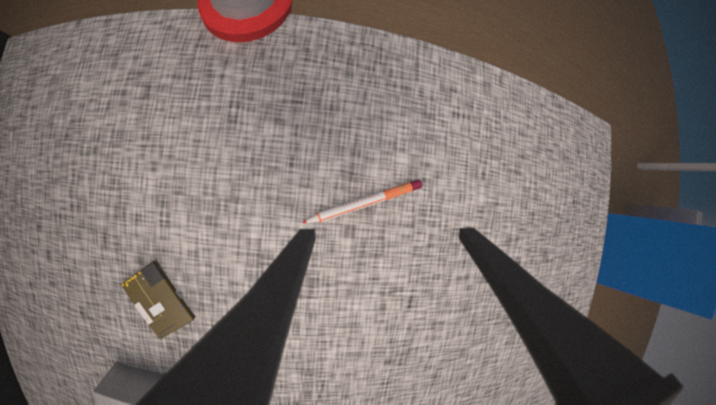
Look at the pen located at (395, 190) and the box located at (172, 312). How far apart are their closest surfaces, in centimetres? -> 13.6
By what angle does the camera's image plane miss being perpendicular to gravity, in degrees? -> 15
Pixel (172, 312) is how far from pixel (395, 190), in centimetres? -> 23.5
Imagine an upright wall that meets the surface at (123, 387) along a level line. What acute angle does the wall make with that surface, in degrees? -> 0
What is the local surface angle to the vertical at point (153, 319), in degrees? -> 90
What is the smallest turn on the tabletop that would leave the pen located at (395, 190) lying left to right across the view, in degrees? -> 17
